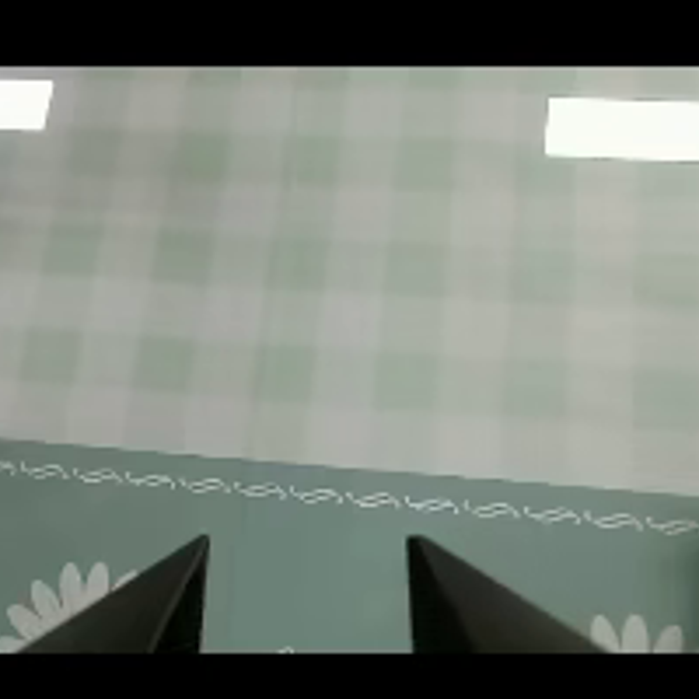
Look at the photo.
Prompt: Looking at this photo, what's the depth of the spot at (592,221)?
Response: 54.2cm

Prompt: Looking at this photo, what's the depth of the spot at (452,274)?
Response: 53.7cm

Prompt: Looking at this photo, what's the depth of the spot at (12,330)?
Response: 53.7cm

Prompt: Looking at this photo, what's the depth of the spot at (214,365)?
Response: 52.4cm

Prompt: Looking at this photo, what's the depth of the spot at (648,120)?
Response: 56.5cm

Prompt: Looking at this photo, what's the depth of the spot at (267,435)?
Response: 50.5cm

